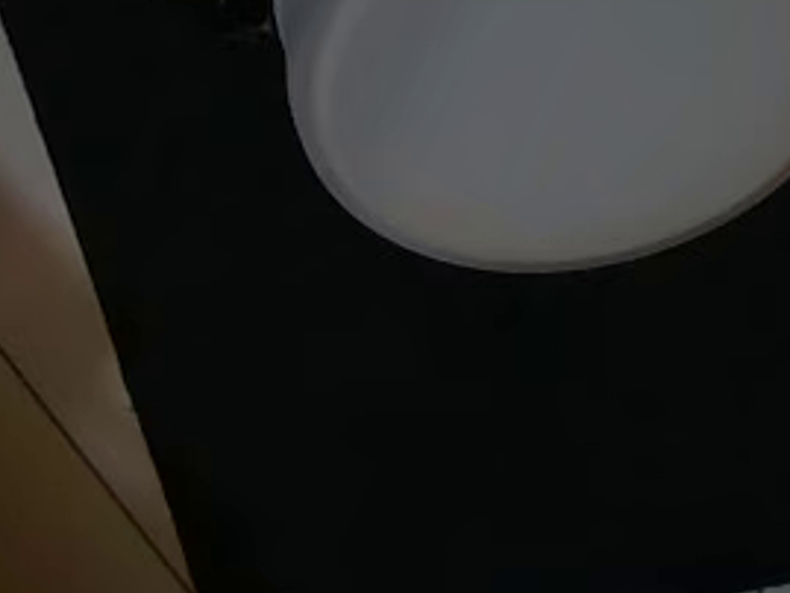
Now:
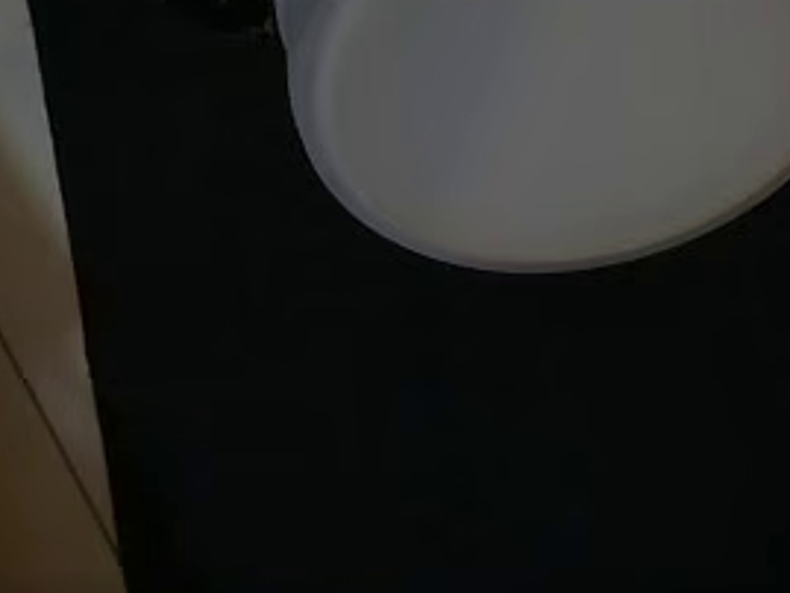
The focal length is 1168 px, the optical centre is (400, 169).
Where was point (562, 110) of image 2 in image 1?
moved
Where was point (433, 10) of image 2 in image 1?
moved
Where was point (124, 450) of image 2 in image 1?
[184, 483]
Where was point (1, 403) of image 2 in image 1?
[41, 460]
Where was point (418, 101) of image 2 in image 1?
moved
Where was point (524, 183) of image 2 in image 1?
moved
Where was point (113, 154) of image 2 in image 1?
[120, 166]
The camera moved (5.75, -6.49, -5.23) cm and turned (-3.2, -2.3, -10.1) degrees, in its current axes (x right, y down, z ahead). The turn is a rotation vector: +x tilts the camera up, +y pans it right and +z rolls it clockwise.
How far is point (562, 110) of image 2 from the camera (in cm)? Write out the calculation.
In image 1: it moved, so can't triangulate
Depth ≈ 6.9 cm
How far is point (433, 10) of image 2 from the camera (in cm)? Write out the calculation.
In image 1: it moved, so can't triangulate
Depth ≈ 6.4 cm
